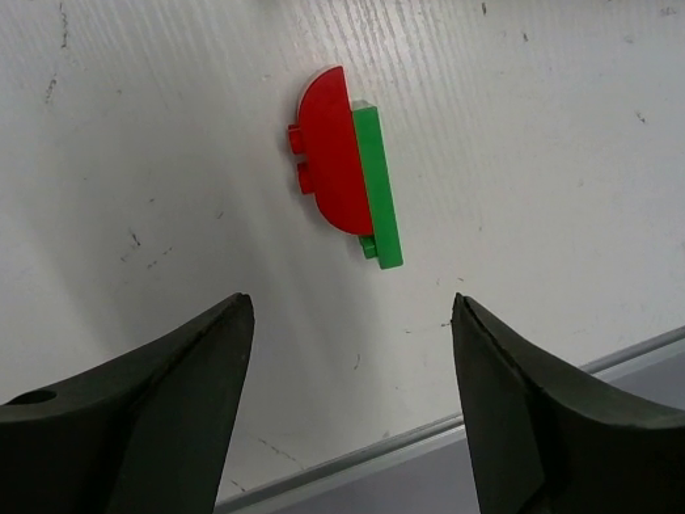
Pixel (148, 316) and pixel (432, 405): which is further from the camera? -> pixel (432, 405)
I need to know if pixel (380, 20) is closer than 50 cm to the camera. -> yes
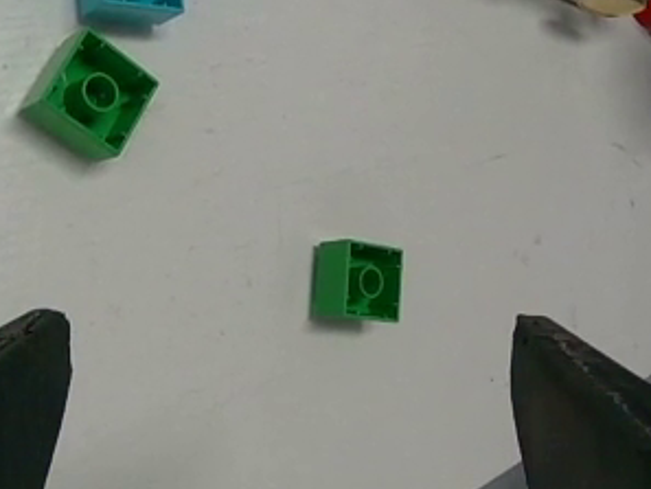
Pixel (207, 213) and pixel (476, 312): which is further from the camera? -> pixel (476, 312)
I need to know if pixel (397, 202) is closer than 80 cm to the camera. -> yes
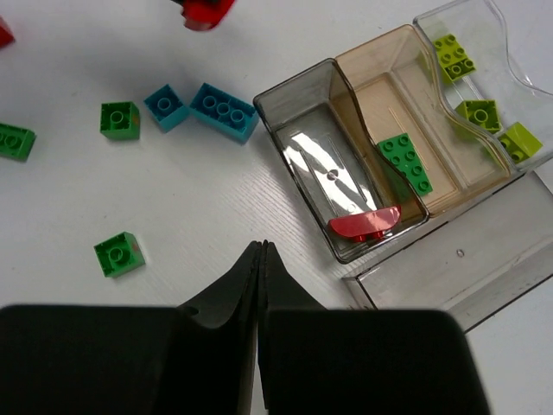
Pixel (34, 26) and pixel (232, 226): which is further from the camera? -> pixel (34, 26)
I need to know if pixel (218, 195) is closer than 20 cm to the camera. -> no
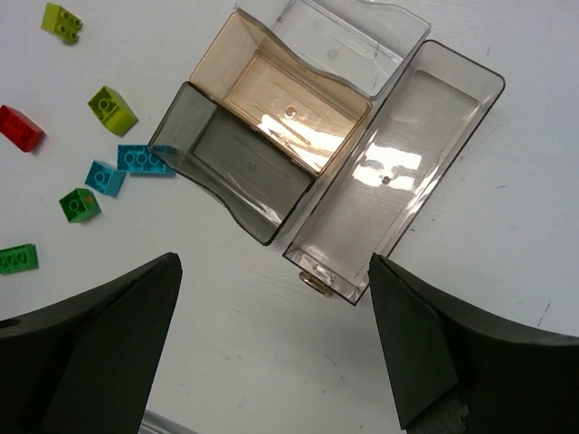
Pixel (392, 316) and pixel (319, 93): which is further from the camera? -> pixel (319, 93)
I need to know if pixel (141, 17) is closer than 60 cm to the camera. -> yes
